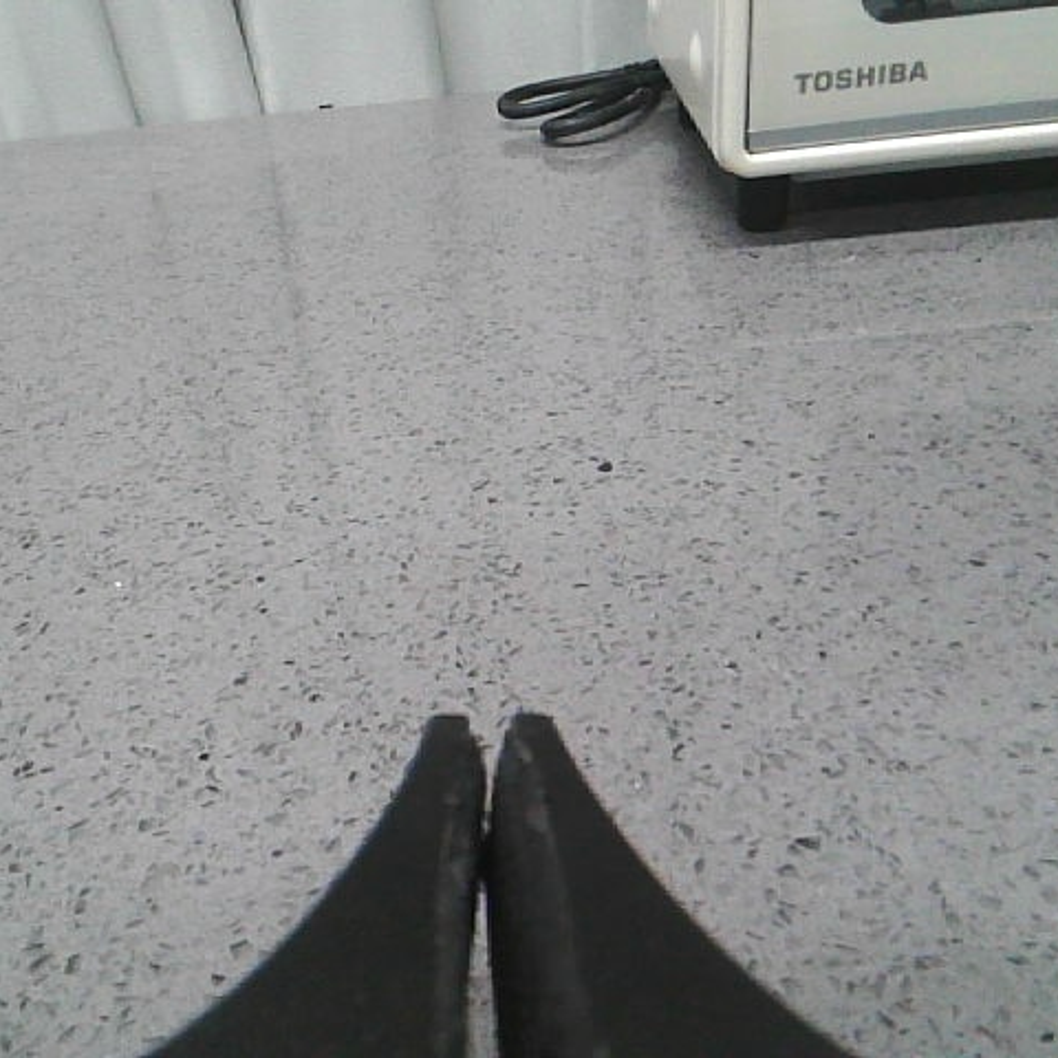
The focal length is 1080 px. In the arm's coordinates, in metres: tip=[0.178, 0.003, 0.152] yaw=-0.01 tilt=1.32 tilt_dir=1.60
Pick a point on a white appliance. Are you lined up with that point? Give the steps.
White appliance: at (792, 87)
Spot straight below the gripper: (519, 1053)
Error right in the picture ≈ 0.096 m
Error up in the picture ≈ 0.283 m
Picture right, in the arm's axes = (cos(yaw), sin(yaw)) = (cos(-0.01), sin(-0.01)) = (1.000, -0.010)
Picture up, in the arm's axes = (-sin(yaw), cos(yaw)) = (0.010, 1.000)
Move = error right × picture right + error up × picture up = 0.096 × (1.000, -0.010) + 0.283 × (0.010, 1.000) = (0.099, 0.282) m
Target = tip + move = (0.178, 0.003) + (0.099, 0.282) = (0.277, 0.285) m
Length of the move = √(0.099² + 0.282²) = 0.299 m
Lined up (within 0.02 m)? 0.299 ≥ 0.02, so no
